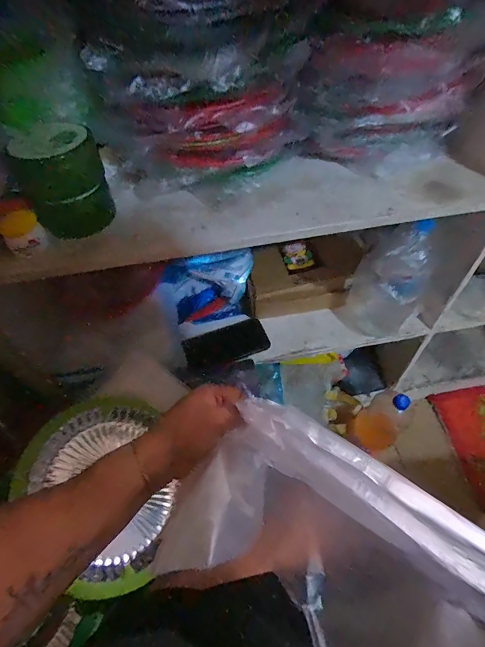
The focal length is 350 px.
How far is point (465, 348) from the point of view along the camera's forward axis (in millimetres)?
936

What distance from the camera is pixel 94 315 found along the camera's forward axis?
629mm

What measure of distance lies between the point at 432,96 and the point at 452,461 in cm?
87.5

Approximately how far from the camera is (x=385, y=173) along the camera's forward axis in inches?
20.18

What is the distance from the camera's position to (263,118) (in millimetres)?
462

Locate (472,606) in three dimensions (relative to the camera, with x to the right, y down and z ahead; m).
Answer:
(0.212, 0.261, 0.326)

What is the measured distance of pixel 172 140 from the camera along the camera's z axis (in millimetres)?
452

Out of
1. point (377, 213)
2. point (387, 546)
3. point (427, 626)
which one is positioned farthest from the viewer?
point (377, 213)

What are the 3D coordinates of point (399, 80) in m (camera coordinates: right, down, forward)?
(0.189, -0.293, 0.426)

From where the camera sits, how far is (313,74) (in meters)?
0.434

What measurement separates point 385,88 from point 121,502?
55.3 centimetres

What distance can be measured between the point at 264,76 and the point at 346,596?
601mm

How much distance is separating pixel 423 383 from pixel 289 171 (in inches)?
27.43

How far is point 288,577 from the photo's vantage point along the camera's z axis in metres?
0.405

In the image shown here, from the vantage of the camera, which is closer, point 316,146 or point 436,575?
point 436,575

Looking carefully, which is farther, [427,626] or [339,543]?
[339,543]

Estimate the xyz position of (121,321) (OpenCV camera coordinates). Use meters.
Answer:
(-0.225, -0.003, 0.658)

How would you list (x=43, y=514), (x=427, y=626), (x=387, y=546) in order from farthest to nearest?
(x=387, y=546) > (x=427, y=626) > (x=43, y=514)

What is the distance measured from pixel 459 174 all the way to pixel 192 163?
378mm

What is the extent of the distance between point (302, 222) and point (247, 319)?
0.317 meters

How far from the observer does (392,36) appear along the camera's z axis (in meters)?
0.405

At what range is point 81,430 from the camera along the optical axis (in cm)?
51.4

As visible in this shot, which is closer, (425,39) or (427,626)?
(427,626)
